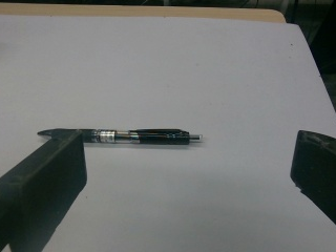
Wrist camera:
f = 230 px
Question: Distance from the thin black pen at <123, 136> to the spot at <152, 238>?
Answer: 8.5 cm

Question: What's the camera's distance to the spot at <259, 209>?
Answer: 16.2 cm

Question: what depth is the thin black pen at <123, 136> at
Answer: 19.9 cm

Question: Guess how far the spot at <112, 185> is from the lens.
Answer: 17.9 cm

